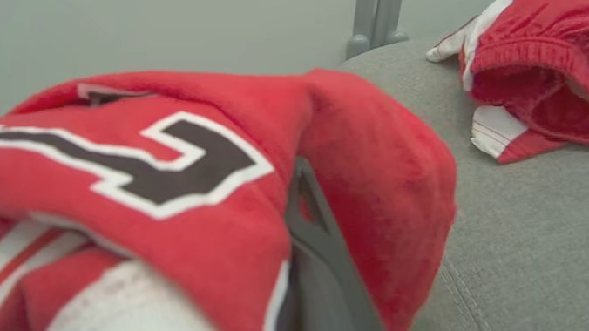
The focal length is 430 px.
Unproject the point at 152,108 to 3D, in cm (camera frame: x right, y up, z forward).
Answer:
(-2.8, 1.1, 8.3)

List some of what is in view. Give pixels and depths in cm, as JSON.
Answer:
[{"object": "jersey", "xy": [172, 168], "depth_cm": 7.1}]

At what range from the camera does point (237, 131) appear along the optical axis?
8.4 cm

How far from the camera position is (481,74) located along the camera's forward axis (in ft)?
0.999

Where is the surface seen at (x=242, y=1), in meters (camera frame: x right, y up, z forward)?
(-0.081, 0.257, 0.647)

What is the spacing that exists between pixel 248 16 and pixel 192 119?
628mm

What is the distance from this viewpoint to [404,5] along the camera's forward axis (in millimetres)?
698

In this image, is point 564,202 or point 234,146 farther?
point 564,202

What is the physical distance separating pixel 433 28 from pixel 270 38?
280mm

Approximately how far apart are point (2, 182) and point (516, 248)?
0.260m

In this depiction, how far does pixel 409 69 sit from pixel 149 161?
0.372 meters

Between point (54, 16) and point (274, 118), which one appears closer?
point (274, 118)

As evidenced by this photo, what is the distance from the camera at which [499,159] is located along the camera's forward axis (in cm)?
29.4

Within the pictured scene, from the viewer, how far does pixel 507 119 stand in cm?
30.2

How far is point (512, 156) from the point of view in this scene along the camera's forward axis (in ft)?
0.961

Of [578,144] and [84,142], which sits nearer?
[84,142]

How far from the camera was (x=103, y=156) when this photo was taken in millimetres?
69

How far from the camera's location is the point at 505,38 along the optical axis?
0.275m
